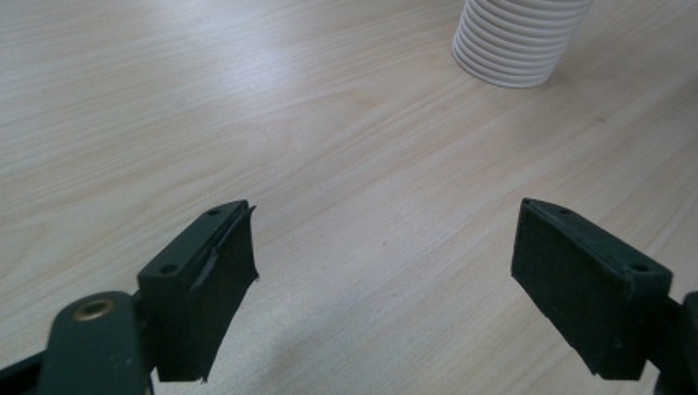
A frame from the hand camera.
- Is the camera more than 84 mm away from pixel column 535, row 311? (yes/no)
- yes
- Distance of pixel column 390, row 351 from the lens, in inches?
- 5.5 in
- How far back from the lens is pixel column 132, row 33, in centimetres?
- 24.9 cm
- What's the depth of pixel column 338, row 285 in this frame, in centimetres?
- 15.3 cm
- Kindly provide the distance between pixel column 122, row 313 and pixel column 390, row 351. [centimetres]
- 10.4 cm
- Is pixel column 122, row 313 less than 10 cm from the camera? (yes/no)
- yes
